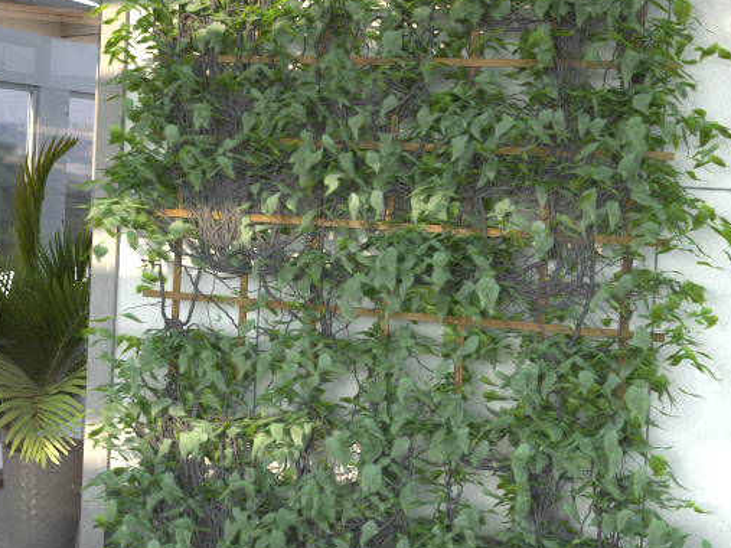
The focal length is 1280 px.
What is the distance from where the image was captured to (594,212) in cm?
309

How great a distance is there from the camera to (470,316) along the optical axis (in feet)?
10.4

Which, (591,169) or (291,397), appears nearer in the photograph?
(591,169)

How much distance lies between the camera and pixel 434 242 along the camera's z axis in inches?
125

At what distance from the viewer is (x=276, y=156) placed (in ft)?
11.1

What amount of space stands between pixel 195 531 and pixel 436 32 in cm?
149

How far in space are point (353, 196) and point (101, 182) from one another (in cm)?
87

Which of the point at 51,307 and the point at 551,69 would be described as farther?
the point at 51,307

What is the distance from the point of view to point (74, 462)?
3799 mm

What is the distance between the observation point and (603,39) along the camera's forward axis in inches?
120

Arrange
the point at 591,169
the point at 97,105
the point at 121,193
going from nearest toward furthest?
the point at 591,169 < the point at 121,193 < the point at 97,105

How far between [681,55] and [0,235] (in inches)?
80.5

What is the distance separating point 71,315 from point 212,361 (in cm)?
62

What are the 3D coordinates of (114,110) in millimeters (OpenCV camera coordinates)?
(-725, -472, 3643)

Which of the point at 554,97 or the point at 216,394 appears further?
the point at 216,394

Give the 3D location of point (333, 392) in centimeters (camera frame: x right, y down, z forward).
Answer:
(-9, 32, 351)

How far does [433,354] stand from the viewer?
3.31 m

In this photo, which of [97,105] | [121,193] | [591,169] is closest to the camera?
[591,169]

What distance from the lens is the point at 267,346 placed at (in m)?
3.56

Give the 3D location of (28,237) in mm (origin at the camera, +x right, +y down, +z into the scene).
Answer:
(-1015, -110, 3803)

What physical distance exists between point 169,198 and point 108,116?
37 cm

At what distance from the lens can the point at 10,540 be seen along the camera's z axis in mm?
3883

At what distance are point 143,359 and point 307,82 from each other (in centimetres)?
86
